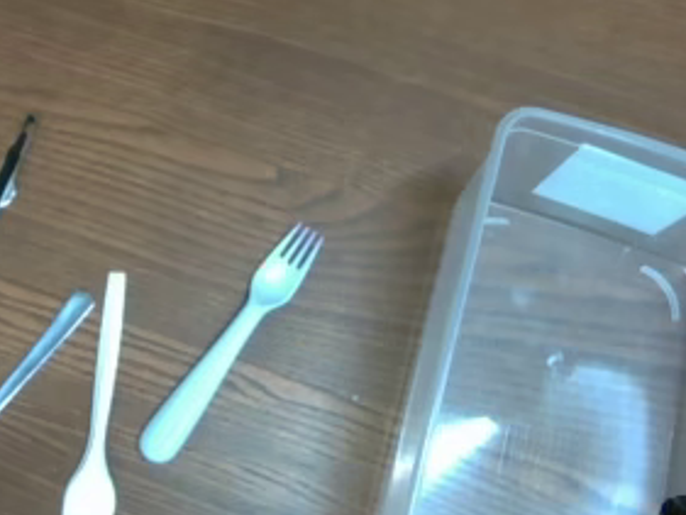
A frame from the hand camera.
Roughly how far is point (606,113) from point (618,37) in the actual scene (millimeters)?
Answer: 63
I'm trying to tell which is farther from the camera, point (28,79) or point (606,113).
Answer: point (606,113)
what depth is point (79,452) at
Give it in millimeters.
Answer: 421
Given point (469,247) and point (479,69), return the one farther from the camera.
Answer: point (479,69)
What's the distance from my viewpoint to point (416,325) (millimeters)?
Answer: 482
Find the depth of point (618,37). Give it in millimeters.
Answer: 575
